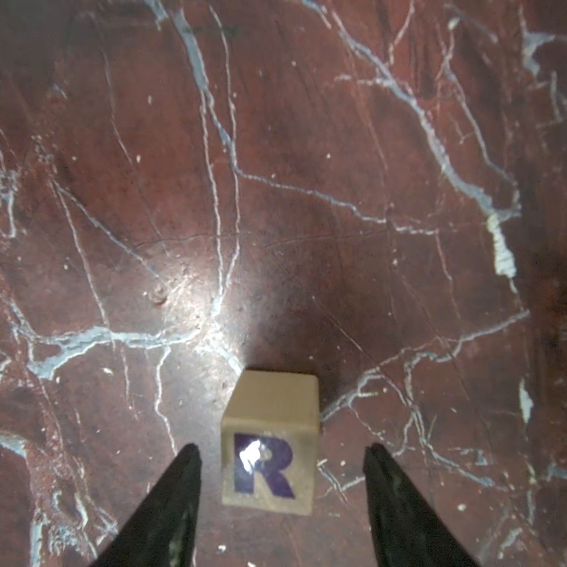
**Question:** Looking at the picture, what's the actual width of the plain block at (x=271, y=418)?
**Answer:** about 0.029 meters

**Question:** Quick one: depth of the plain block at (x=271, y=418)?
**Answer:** about 0.095 meters

